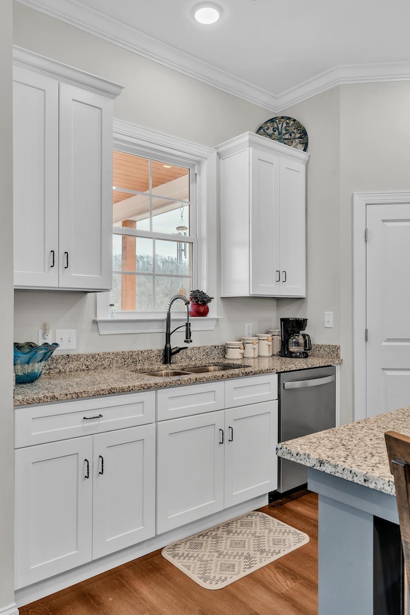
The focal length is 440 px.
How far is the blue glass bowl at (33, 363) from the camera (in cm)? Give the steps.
Endpoints: (13, 346), (58, 346)
True span ≈ 21.3 cm
Span in pixels = 58 − 13 = 45 px
Distance from the camera = focal length × true span ÷ span in pixels = 440 × 21.3 ÷ 45 = 208.3 cm
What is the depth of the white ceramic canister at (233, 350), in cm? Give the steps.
Endpoints: (225, 350), (244, 350)
True span ≈ 14.0 cm
Span in pixels = 244 − 225 = 19 px
Distance from the camera = focal length × true span ÷ span in pixels = 440 × 14.0 ÷ 19 = 324.2 cm
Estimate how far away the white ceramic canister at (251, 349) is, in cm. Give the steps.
Endpoints: (250, 337), (250, 358)
True span ≈ 16.0 cm
Span in pixels = 358 − 337 = 21 px
Distance from the camera = focal length × true span ÷ span in pixels = 440 × 16.0 ÷ 21 = 335.2 cm
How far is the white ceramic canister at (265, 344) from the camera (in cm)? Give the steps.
Endpoints: (264, 333), (265, 356)
True span ≈ 18.3 cm
Span in pixels = √((265 − 264)² + (356 − 333)²) = 23 px
Distance from the camera = focal length × true span ÷ span in pixels = 440 × 18.3 ÷ 23 = 350.1 cm
